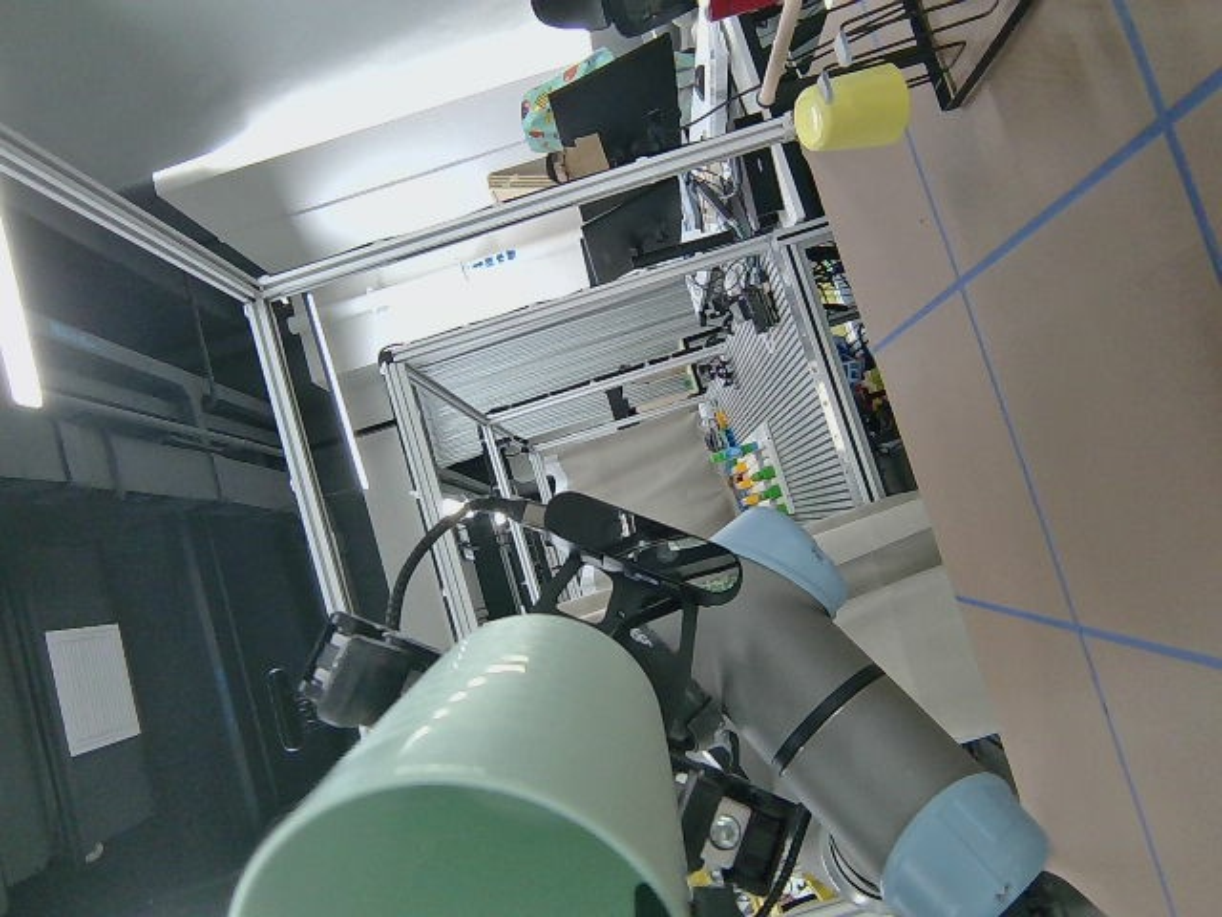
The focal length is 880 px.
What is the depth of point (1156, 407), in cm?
69.7
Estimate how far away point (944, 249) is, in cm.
100.1
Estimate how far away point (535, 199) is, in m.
1.413
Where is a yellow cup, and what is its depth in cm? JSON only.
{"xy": [867, 113], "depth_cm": 79.5}
